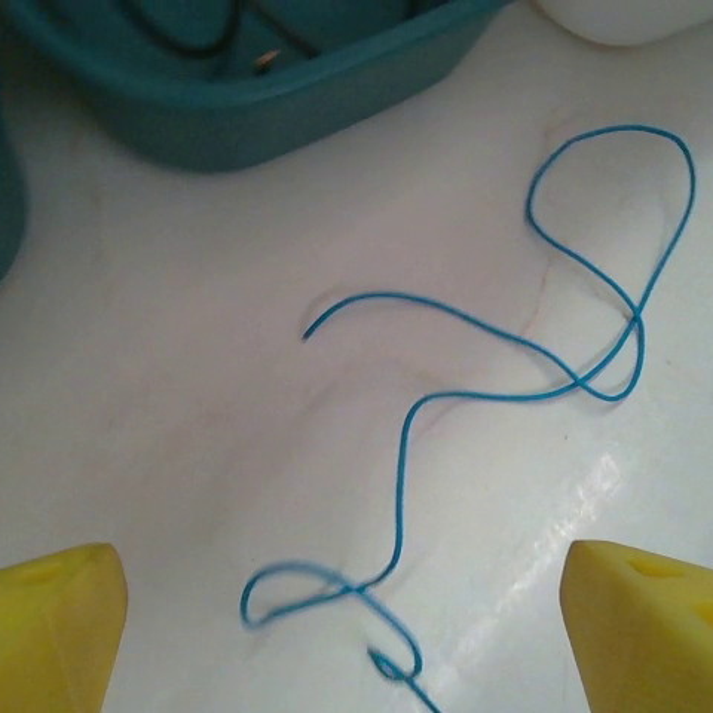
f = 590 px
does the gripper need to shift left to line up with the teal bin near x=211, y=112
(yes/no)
yes
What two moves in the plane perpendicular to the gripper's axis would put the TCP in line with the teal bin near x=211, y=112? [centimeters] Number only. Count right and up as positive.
-3.0, 6.4
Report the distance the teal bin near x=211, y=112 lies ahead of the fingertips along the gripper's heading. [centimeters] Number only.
7.5
